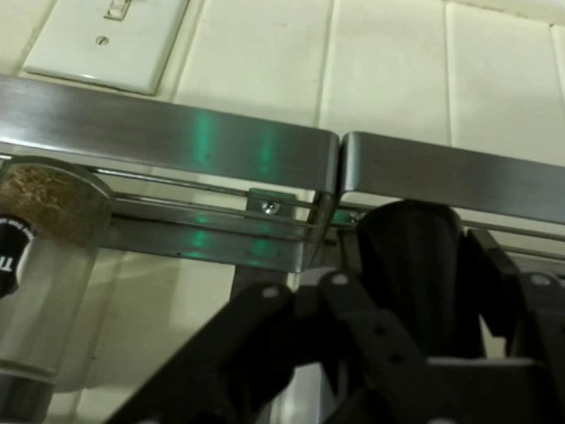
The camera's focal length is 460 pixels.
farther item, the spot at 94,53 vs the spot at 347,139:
the spot at 94,53
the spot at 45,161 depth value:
0.180 m
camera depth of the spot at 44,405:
0.163 m
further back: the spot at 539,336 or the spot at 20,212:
the spot at 20,212
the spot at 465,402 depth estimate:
0.082 m
